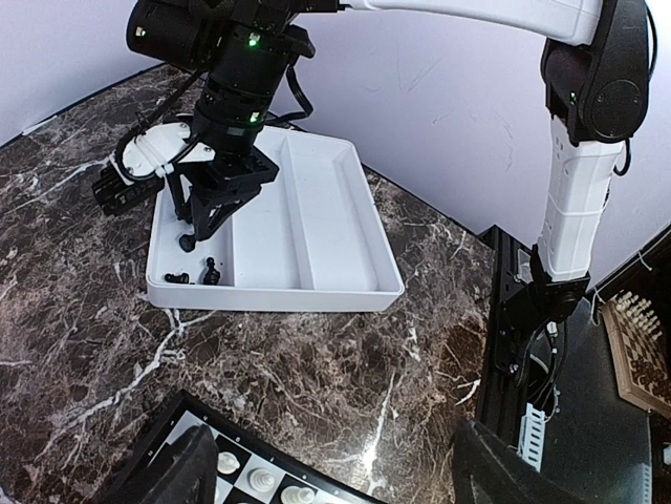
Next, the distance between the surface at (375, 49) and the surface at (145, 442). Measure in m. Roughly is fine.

0.60 m

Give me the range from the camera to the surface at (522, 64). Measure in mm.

446 mm

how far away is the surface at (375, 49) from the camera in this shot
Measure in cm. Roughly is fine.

52 cm

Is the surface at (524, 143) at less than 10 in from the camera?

no

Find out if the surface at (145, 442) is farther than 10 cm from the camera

yes

